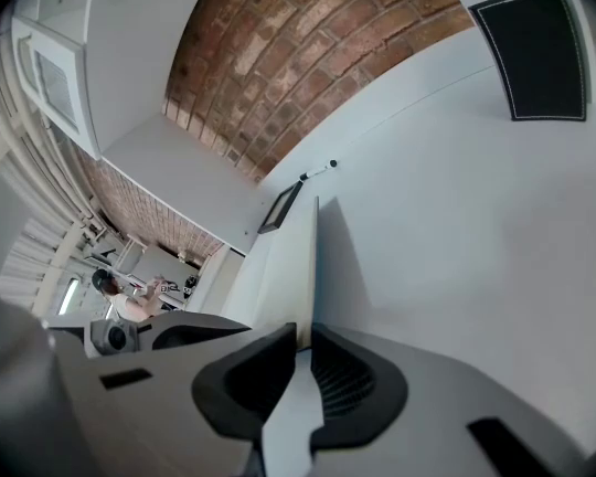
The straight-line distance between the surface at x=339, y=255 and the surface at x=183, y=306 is 1.80 meters.
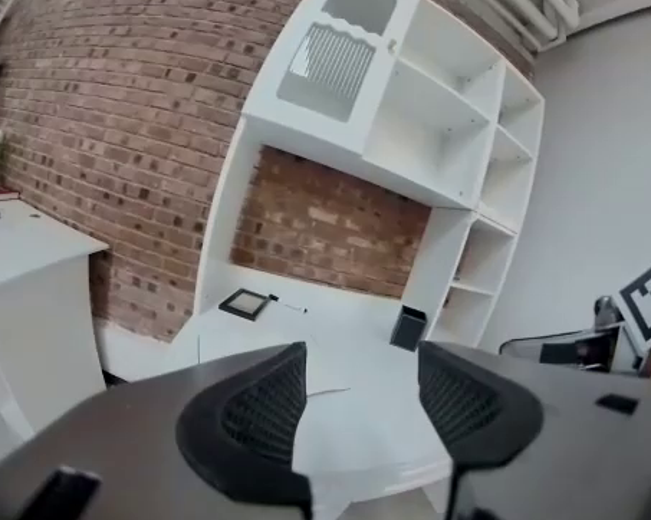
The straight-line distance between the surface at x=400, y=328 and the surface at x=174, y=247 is 0.88 meters.
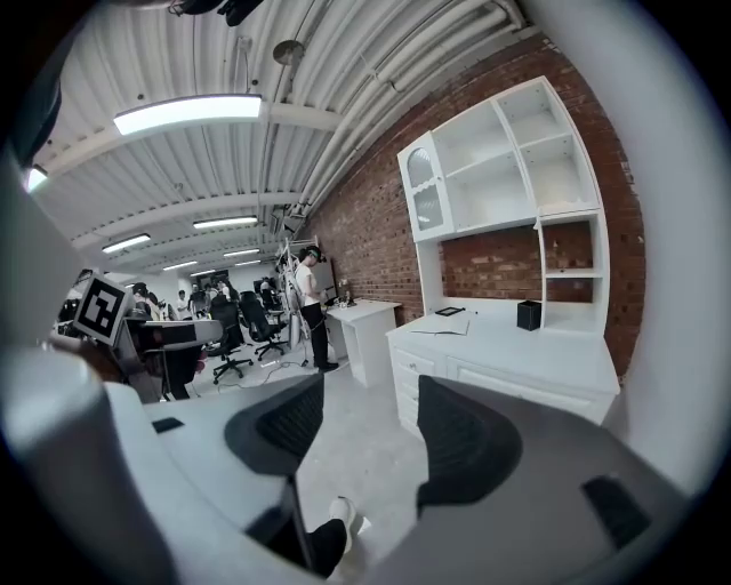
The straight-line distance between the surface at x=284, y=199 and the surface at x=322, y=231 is 1.02 meters.
